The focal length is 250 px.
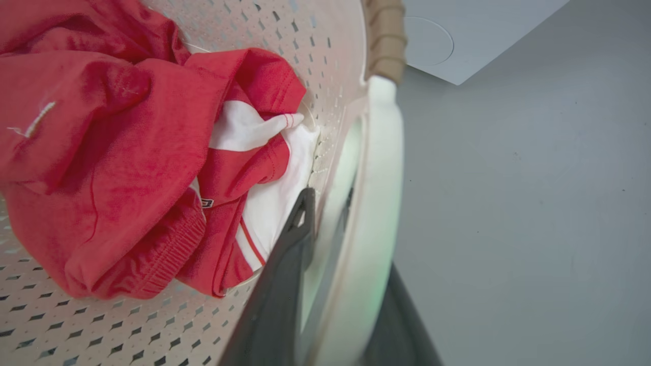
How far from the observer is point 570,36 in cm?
46.5

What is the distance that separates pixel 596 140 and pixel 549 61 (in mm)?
171

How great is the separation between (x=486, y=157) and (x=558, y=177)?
13.7cm

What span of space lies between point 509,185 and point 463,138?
114mm

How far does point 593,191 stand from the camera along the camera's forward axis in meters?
0.43

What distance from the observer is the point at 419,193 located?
0.42 m

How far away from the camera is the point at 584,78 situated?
456 millimetres

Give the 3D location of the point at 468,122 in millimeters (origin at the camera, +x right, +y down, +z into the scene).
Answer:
(262, -106, 449)

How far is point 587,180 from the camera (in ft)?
1.42

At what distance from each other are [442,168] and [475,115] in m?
0.12

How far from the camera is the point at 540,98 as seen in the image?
1.485 ft

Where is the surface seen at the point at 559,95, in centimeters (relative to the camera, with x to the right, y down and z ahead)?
(44.4, -16.2, 45.3)

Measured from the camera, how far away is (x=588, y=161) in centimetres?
43.8

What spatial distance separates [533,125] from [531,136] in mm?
22

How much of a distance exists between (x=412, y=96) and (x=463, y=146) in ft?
0.42

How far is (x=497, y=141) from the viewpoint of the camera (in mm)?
444

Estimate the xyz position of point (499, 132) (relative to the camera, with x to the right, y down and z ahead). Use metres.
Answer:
(0.317, -0.088, 0.446)

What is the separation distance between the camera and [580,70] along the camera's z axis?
458 mm
